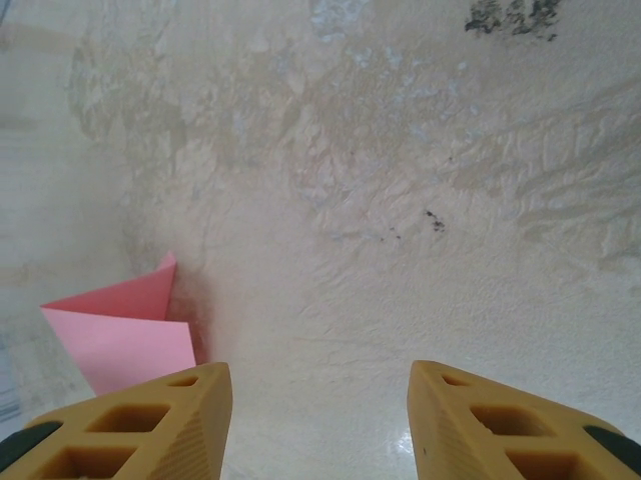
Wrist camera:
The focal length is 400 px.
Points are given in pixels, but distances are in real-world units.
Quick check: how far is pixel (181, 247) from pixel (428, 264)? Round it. Around 17 centimeters.
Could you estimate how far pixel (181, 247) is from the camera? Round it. Around 27 centimeters.
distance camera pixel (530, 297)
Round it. Around 14 centimeters.
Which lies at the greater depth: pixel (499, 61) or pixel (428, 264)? Pixel (428, 264).
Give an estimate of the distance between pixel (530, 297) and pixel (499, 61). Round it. Around 8 centimeters.
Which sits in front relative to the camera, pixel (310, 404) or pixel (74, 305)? Pixel (310, 404).
